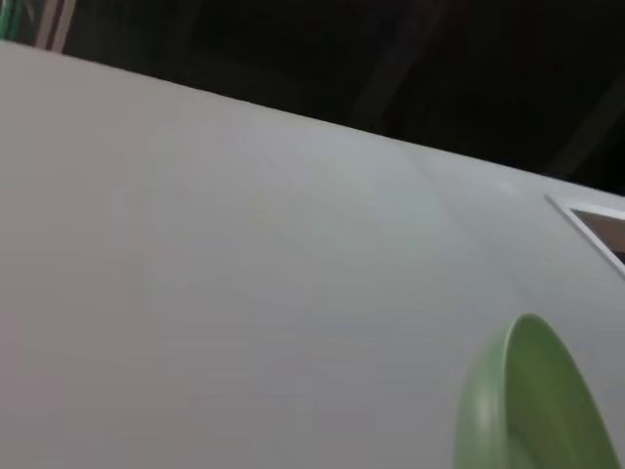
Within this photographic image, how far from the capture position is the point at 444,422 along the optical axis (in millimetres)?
830

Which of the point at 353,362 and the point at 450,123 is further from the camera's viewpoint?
the point at 450,123

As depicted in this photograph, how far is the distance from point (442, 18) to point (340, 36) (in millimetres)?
746

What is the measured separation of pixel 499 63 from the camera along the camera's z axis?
13.689 feet

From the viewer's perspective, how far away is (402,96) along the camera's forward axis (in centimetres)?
388.6

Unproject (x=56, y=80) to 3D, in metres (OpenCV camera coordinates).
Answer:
(-0.436, -0.273, 1.049)

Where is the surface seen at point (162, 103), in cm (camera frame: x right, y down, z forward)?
(-28.1, -26.3, 117.2)

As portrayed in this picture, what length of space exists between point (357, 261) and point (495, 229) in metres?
0.584

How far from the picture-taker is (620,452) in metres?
0.988

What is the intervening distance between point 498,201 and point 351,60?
6.873 ft

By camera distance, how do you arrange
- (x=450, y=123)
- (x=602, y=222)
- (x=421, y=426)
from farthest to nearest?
(x=450, y=123) > (x=602, y=222) > (x=421, y=426)

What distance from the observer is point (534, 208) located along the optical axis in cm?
178.1

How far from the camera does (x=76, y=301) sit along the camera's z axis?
27.16 inches

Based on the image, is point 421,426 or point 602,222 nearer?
point 421,426

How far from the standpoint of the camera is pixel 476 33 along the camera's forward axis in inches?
153.75

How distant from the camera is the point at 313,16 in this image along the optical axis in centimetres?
323.2

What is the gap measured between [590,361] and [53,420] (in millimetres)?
1017

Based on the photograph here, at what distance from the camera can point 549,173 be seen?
17.351 feet

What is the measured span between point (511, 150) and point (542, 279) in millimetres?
3689

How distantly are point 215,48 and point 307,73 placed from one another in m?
0.594

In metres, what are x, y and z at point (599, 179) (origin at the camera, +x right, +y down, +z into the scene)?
(2.807, -0.553, 5.757)

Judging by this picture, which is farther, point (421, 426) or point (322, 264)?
point (322, 264)

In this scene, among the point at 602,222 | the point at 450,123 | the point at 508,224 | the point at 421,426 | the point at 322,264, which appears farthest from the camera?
the point at 450,123
